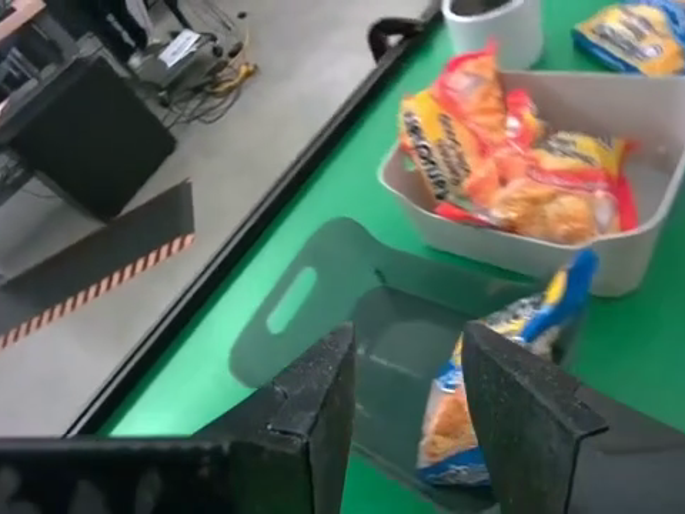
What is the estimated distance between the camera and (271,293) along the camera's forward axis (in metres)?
0.332

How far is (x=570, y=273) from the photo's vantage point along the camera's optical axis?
0.210m

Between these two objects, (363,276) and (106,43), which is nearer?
(363,276)

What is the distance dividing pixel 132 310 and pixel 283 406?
2.040 metres

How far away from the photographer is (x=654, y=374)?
268 millimetres

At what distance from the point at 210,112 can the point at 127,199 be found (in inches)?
27.27

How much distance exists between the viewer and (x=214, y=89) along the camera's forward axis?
287.7 centimetres

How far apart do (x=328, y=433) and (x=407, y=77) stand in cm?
55.3

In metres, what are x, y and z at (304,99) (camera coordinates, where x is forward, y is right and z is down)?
(2.368, -0.189, -0.801)

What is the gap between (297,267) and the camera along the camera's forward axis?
341mm

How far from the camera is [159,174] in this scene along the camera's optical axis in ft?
8.286

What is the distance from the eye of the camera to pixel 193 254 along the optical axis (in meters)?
1.963

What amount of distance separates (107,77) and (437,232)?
2.433m

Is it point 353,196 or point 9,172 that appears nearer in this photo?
point 353,196

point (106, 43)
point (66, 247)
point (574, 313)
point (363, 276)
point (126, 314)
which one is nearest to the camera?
point (574, 313)

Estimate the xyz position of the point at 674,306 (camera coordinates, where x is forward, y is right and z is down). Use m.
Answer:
(0.285, 0.215, 0.032)

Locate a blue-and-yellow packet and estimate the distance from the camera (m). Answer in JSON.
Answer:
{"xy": [451, 426], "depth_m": 0.252}

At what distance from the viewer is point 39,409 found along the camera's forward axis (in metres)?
1.791
